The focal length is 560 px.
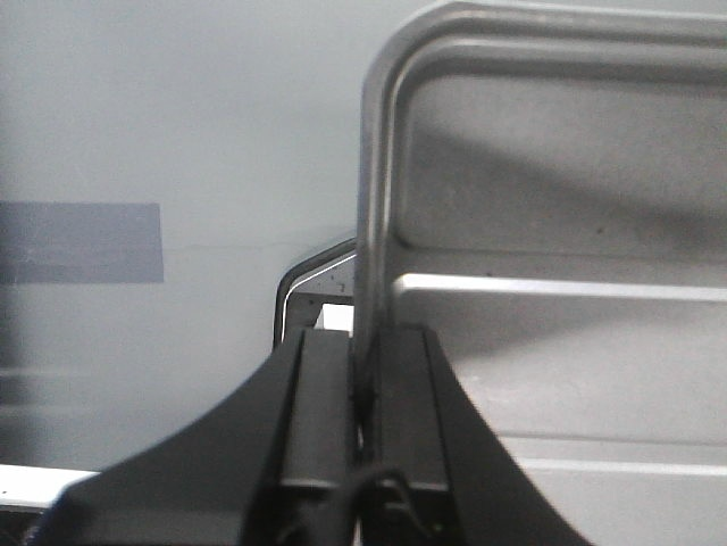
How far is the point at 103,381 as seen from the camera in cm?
110.0

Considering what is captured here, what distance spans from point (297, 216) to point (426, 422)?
852 mm

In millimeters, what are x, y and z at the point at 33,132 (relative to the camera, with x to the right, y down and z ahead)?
(-542, -196, 965)

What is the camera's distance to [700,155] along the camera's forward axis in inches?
5.41

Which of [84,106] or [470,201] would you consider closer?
[470,201]

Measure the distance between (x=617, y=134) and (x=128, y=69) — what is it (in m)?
0.952

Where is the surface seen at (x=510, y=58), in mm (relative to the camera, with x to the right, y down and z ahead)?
(35, -41, 124)

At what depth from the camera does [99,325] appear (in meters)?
1.068

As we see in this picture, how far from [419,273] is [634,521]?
11.8 centimetres

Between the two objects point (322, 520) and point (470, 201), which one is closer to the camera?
point (322, 520)

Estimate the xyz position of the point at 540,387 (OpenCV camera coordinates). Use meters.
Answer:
(0.048, 0.035, 0.142)

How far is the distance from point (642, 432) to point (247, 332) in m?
0.966

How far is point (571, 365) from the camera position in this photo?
0.456 feet

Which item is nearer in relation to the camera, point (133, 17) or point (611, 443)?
point (611, 443)

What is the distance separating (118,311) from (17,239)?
0.714ft

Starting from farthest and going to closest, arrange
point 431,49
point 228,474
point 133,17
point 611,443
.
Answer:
point 133,17, point 611,443, point 431,49, point 228,474

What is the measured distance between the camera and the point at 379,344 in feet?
0.371

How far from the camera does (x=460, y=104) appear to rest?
0.130 metres

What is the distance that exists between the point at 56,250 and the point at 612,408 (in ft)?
3.510

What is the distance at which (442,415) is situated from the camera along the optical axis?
0.091 meters

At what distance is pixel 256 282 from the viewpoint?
101.4cm

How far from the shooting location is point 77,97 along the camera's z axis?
94.9 cm

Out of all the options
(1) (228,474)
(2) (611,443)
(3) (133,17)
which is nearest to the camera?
(1) (228,474)
